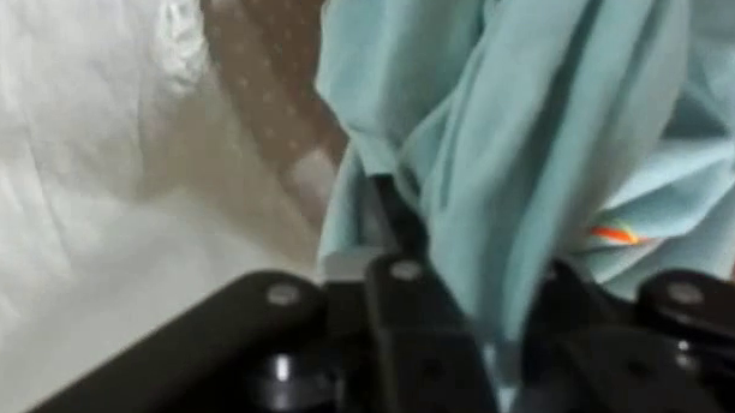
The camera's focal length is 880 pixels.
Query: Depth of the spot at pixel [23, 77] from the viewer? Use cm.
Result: 26.2 centimetres
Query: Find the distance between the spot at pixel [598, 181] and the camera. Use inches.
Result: 5.6 inches
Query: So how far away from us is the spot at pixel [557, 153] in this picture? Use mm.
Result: 141 millimetres
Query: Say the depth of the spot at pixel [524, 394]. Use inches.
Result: 5.2 inches
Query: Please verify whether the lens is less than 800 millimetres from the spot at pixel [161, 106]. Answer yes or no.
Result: yes
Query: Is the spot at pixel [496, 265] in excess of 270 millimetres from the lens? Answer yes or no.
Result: no
